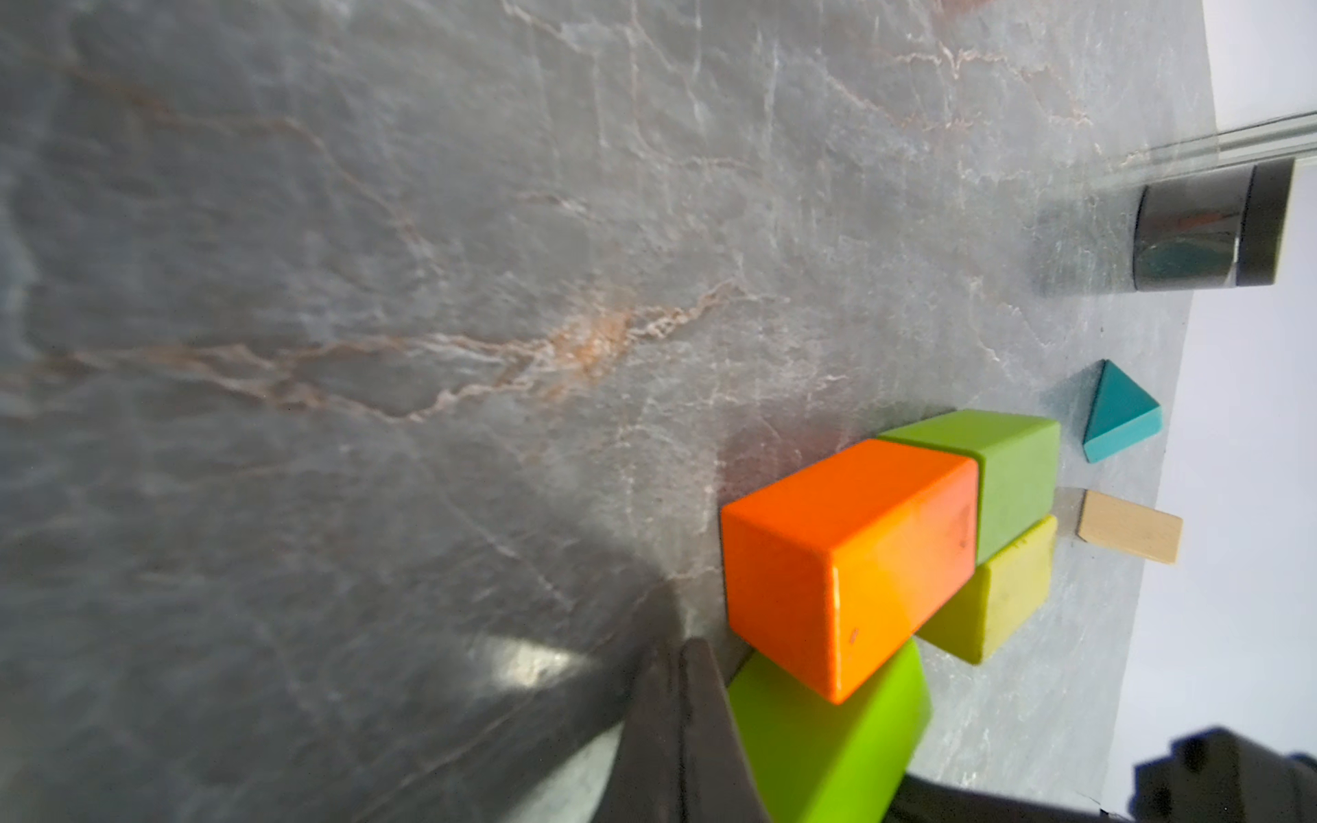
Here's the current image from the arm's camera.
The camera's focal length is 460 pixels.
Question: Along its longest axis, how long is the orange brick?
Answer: Approx. 6.4 centimeters

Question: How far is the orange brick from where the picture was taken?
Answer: Approx. 8.3 centimeters

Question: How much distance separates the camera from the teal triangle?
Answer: Approx. 27.4 centimeters

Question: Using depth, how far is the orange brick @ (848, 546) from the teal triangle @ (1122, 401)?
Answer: Approx. 30.7 centimeters

